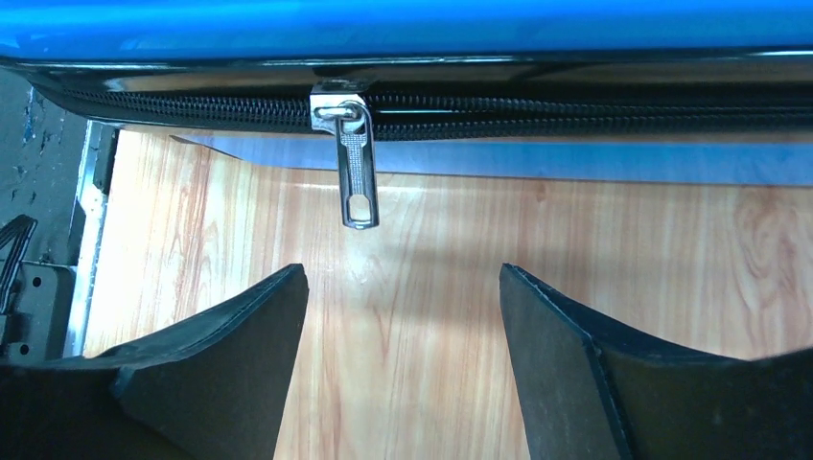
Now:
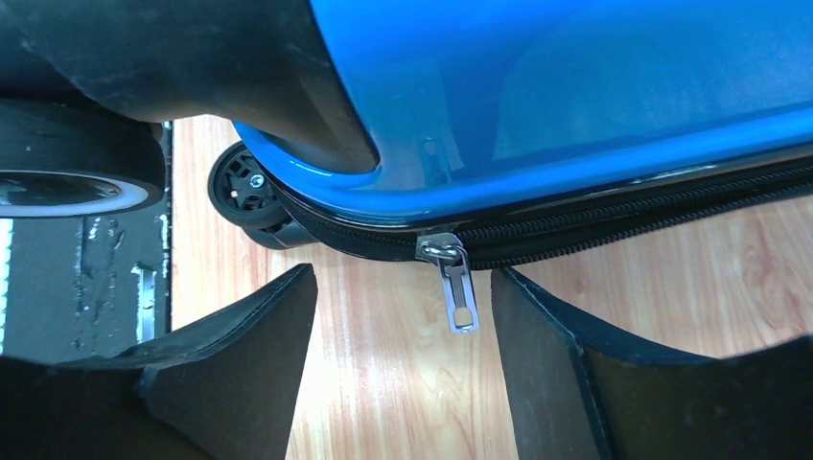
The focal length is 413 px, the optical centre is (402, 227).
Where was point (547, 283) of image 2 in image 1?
[506, 185]
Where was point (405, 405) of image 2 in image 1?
[325, 287]
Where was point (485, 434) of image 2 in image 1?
[402, 332]
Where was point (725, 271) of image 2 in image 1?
[715, 205]
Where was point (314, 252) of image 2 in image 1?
hidden
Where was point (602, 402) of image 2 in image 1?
on the gripper
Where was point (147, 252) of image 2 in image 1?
hidden
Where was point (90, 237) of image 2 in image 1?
hidden
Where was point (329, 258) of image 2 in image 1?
hidden
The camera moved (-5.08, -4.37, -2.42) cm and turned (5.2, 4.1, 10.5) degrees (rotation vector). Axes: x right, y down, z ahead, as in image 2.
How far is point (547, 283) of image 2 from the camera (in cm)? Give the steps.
Match in image 1: (506, 185)
Lens distortion: small
With the camera's turn undone = (506, 185) rotated by (-5.2, -4.1, -10.5) degrees = (469, 208)
Disparity in x = 469 − 547 = -78 px
Pixels from centre = 469 − 402 = 67 px
Depth = (focal length × move right − pixels from centre × move ahead) ÷ disparity = (413 × (-5.08) − 67 × (-2.42)) ÷ (-78) = (-2098.04 − (-162.14)) ÷ (-78) = -1935.9 ÷ (-78) = 24.8 cm
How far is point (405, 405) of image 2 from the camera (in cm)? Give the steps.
Match in image 1: (325, 287)
Lens distortion: small
With the camera's turn undone = (325, 287) rotated by (-5.2, -4.1, -10.5) degrees = (309, 343)
Disparity in x = 309 − 405 = -96 px
Pixels from centre = 309 − 402 = -93 px
Depth = (focal length × move right − pixels from centre × move ahead) ÷ disparity = (413 × (-5.08) − (-93) × (-2.42)) ÷ (-96) = (-2098.04 − 225.06) ÷ (-96) = -2323.1 ÷ (-96) = 24.2 cm
